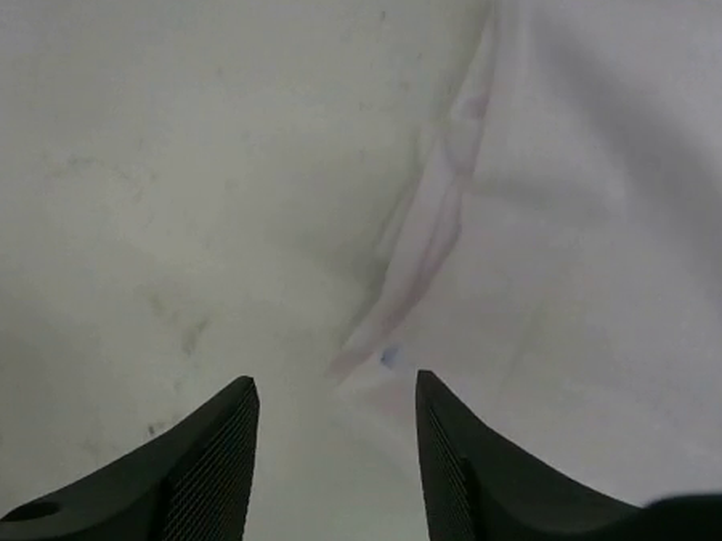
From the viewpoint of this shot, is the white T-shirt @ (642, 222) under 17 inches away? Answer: Yes.
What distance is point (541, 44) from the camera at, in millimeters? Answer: 195 millimeters.
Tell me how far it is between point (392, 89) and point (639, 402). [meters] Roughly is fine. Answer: 0.13 meters.
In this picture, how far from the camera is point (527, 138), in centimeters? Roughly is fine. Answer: 20 centimeters.
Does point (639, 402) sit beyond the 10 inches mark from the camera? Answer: No.
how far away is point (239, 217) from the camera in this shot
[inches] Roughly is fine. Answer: 10 inches.
